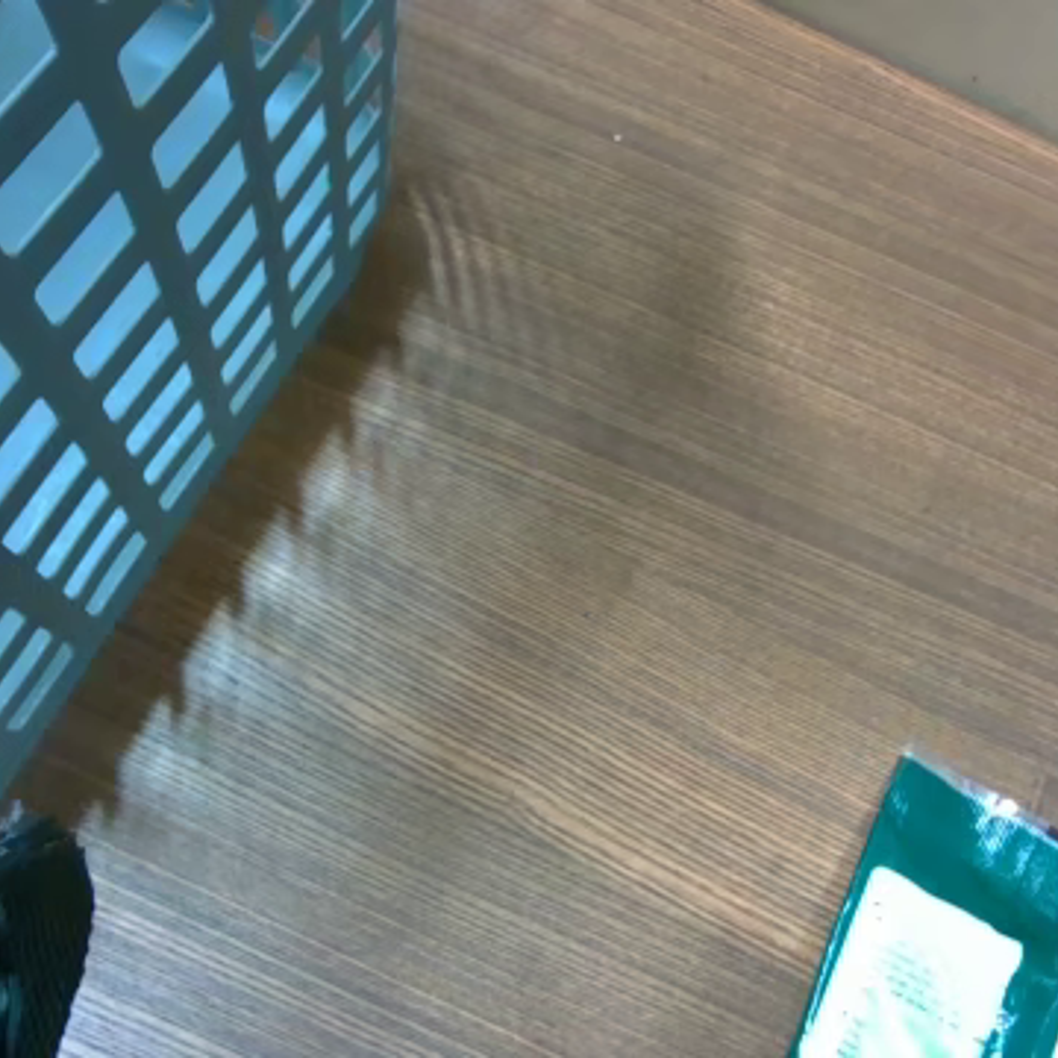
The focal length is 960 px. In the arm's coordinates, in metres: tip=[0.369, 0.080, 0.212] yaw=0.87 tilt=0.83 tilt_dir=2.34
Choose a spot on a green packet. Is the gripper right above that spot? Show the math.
Green packet: at (947, 968)
Spot straight below the gripper: (505, 892)
Gap right in the picture ≈ 0.141 m
Gap up in the picture ≈ -0.022 m
Picture right, in the arm's axes = (cos(yaw), sin(yaw)) = (cos(0.87), sin(0.87)) = (0.645, 0.764)
Picture up, in the arm's axes = (-sin(yaw), cos(yaw)) = (-0.764, 0.645)
Move = gap right * picture right + gap up * picture up = 0.141 * (0.645, 0.764) + (-0.022) * (-0.764, 0.645) = (0.108, 0.094) m
Goal = tip + move = (0.369, 0.080) + (0.108, 0.094) = (0.477, 0.174) m
Distance to move = sqrt(0.108^2 + 0.094^2) = 0.143 m
Lined up (within 0.02 m)? 0.143 >= 0.02, so no
